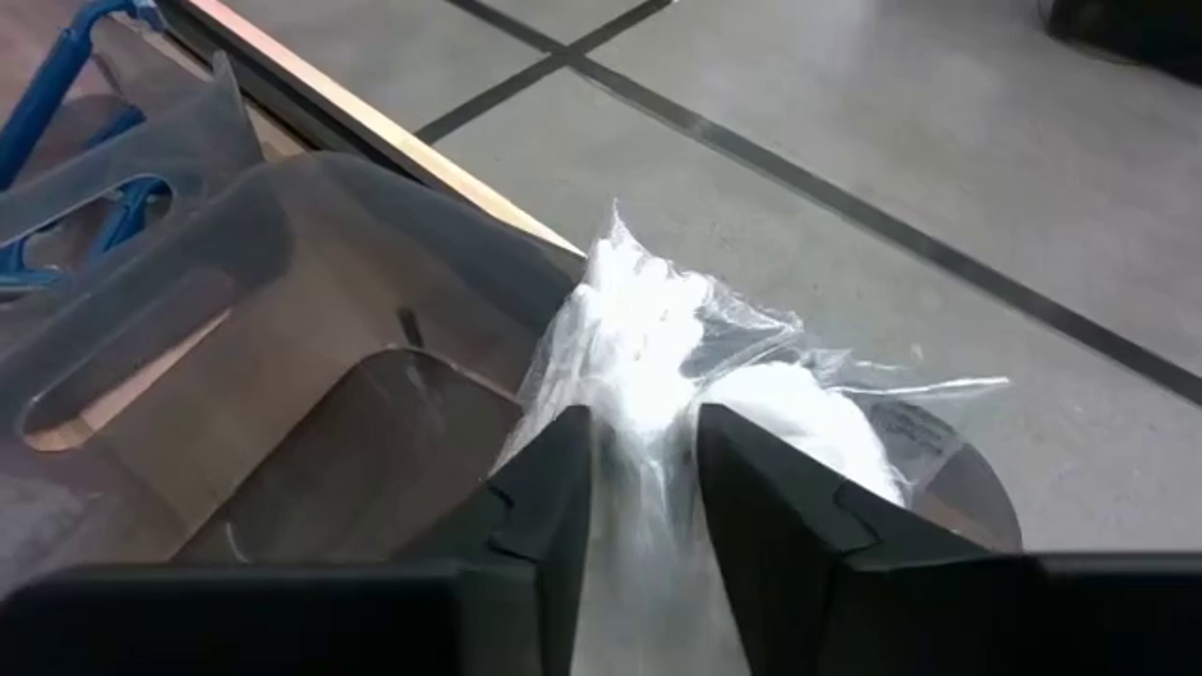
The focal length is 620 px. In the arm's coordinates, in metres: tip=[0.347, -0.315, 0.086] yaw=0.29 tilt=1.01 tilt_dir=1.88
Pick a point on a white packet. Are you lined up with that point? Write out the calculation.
White packet: at (705, 384)
Spot straight below the gripper: (654, 436)
Error right in the picture ≈ 0.009 m
Error up in the picture ≈ 0.010 m
Picture right, in the arm's axes = (cos(yaw), sin(yaw)) = (cos(0.29), sin(0.29)) = (0.958, 0.286)
Picture up, in the arm's axes = (-sin(yaw), cos(yaw)) = (-0.286, 0.958)
Move = error right × picture right + error up × picture up = 0.009 × (0.958, 0.286) + 0.010 × (-0.286, 0.958) = (0.006, 0.012) m
Goal = tip + move = (0.347, -0.315) + (0.006, 0.012) = (0.353, -0.303) m
Length of the move = √(0.006² + 0.012²) = 0.013 m
Lined up (within 0.02 m)? 0.013 < 0.02, so yes
